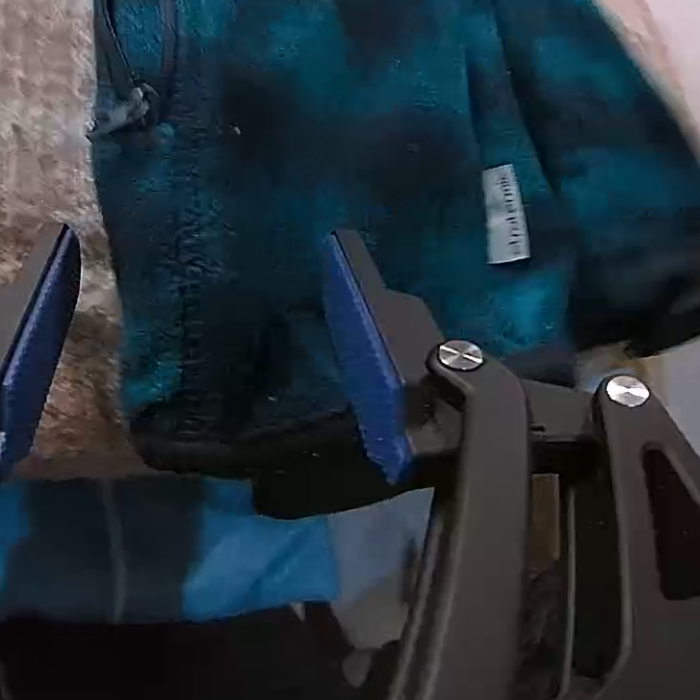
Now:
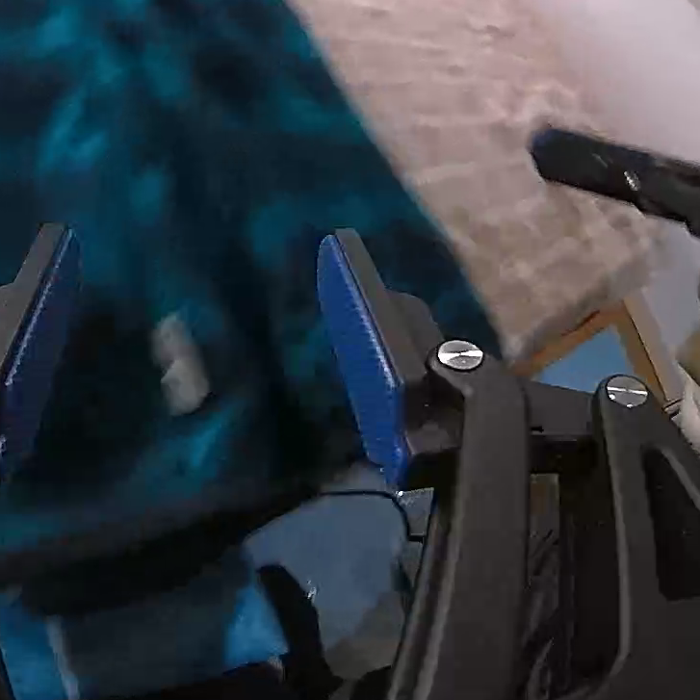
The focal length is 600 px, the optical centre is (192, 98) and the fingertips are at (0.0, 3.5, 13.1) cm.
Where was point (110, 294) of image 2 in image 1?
[458, 124]
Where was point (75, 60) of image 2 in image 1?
out of view
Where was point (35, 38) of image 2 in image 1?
out of view
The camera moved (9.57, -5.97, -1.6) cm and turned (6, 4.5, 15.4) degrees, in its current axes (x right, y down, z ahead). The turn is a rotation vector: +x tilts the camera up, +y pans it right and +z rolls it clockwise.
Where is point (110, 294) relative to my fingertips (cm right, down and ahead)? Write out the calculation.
In image 1: (458, 124)
Lens distortion: large, but it has little effect on this depth
Without the rotation = (458, 124) rotated by (-6, -4.5, -15.4) degrees = (410, 121)
Shift in x = 410 - 110 = 300 px
Pixels from centre = 410 - 192 = 218 px
Depth = (focal length * move right - pixels from centre * move ahead) / shift = (600 * 9.57 - 218 * (-1.6)) / 300 = (5742 - (-348.8)) / 300 = 6090.8 / 300 = 20.3 cm
Right of the camera ~ -2.9 cm
Down from the camera ~ 6.9 cm
Offset = (right, down, depth) - fingertips = (-2.9, 6.9, 20.3) - (0.0, 3.5, 13.1) = (-2.9, 3.4, 7.2) cm
Between the fingers? no
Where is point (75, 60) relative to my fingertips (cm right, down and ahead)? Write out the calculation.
In image 1: out of view, so can't triangulate
Estimated depth ~ 24.6 cm
Right of the camera = (x - centre x) * depth / focal length = (75 - 192) * 24.6 / 600 = -4.8 cm
Down from the camera = (y - centre y) * depth / focal length = (60 - 98) * 24.6 / 600 = -1.6 cm
Offset = (right, down, depth) - fingertips = (-4.8, -1.6, 24.6) - (0.0, 3.5, 13.1) = (-4.8, -5.1, 11.5) cm
Between the fingers? no
